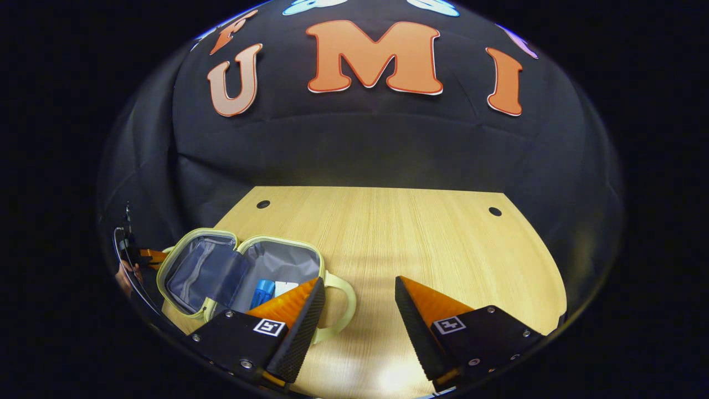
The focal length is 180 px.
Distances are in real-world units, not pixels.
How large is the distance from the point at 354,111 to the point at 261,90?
1.022 feet

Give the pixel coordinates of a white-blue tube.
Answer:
(286, 287)

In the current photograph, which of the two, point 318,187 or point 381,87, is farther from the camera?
point 318,187

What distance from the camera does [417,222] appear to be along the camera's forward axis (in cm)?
48.4

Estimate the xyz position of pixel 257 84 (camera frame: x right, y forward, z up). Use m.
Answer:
(-0.309, 0.359, 0.420)

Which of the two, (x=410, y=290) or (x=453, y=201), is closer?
(x=410, y=290)

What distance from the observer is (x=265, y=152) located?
538 millimetres

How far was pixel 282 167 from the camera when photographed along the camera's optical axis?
58.5 cm

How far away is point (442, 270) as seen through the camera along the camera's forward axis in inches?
13.53

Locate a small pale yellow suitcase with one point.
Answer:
[183, 250]

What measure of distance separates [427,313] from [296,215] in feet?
1.651

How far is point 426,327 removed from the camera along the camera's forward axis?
6.9 cm

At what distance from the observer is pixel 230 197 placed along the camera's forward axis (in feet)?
2.169

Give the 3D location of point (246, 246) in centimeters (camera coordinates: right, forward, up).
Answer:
(-25.0, 33.4, -10.8)

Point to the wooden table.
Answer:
[421, 238]

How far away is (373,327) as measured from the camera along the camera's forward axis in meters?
0.248

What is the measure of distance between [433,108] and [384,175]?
11.58 inches

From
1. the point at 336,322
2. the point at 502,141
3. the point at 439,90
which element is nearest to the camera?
the point at 336,322

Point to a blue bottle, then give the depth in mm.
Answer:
[263, 290], 282 mm

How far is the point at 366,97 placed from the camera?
0.391m

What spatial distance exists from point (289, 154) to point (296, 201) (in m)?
0.183
